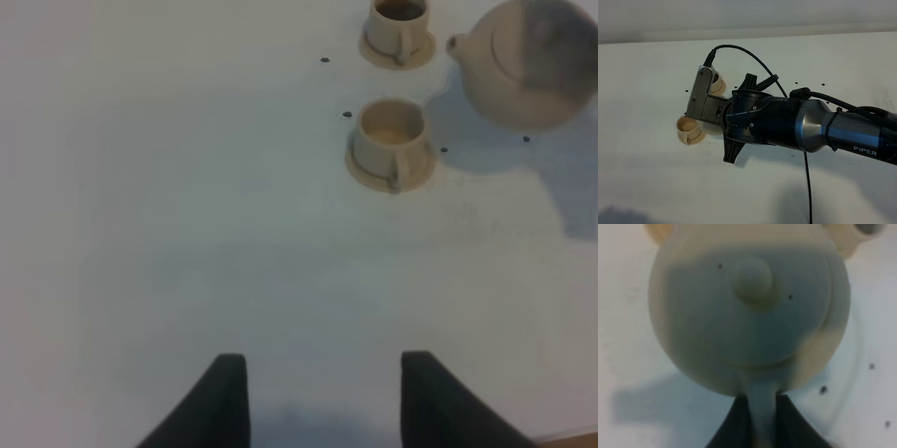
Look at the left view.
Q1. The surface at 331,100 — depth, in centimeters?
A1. 38.1 centimeters.

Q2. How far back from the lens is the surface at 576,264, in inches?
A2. 11.8 inches from the camera.

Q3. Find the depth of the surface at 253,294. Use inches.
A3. Depth: 11.6 inches.

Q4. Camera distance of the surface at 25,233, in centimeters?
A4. Somewhere near 32.4 centimeters.

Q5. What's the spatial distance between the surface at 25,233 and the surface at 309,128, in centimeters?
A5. 21.9 centimeters

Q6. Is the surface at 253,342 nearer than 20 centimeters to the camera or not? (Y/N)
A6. N.

